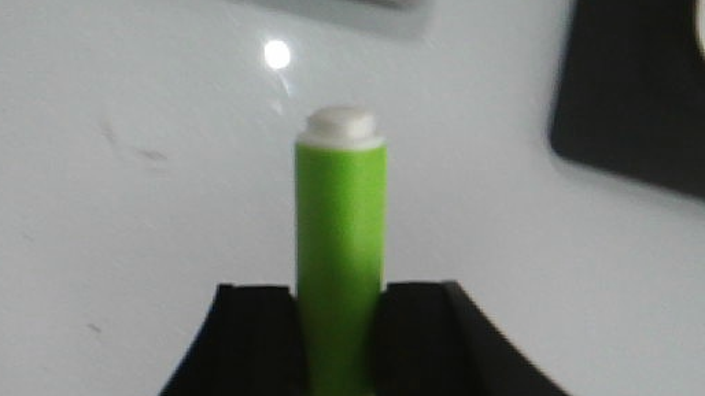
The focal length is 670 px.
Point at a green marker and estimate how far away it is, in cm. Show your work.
Pixel: (339, 152)
Opposite edges: (298, 302), (376, 302)
Span in the image = 376 - 298 = 78 px
True span ≈ 1.2 cm
Depth = focal length * true span / span in the image = 670 * 1.2 / 78 = 10.3 cm
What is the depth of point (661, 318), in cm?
24.8
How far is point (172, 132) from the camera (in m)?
0.28
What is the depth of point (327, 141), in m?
0.10
